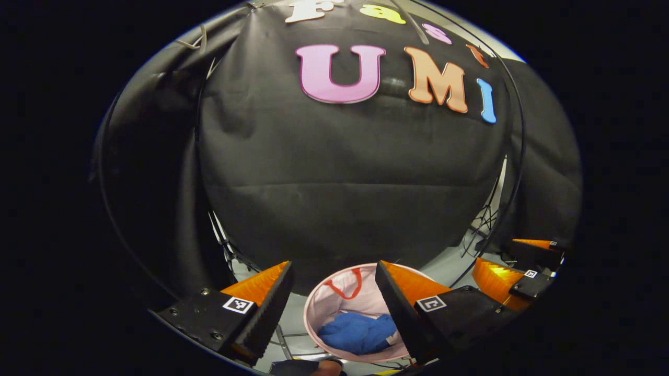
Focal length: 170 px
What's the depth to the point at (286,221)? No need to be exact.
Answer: 0.53 meters
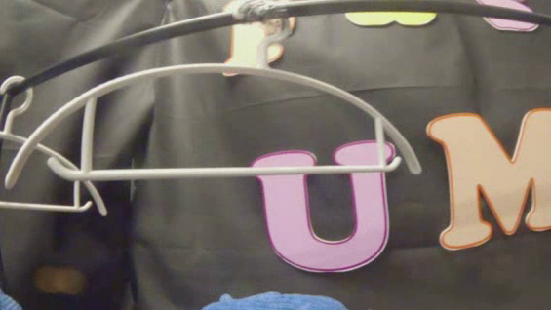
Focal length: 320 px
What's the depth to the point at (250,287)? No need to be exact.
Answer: 0.59 meters
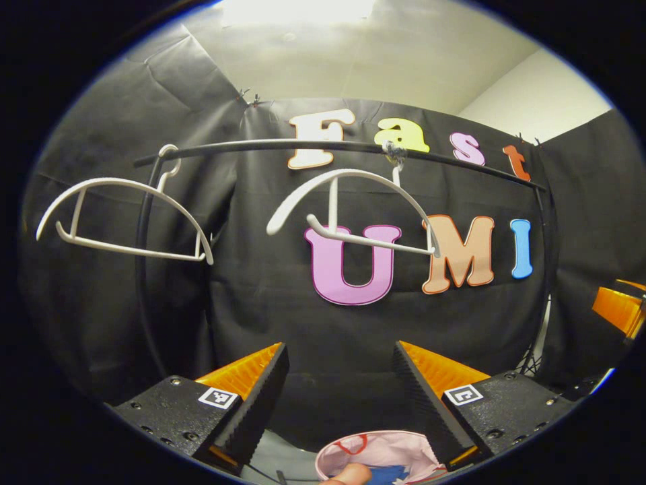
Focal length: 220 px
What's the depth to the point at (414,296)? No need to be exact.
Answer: 0.61 meters
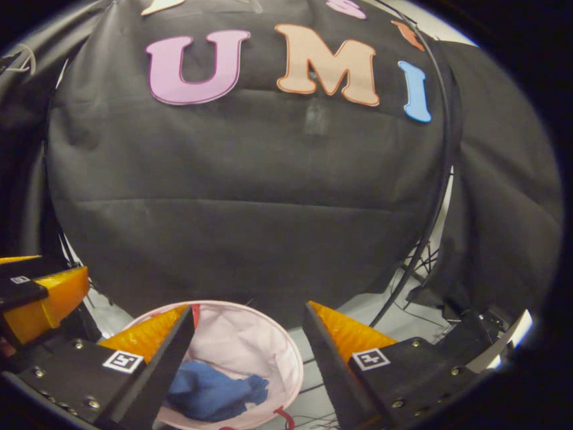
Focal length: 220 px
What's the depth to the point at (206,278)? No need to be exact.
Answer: 0.59 meters
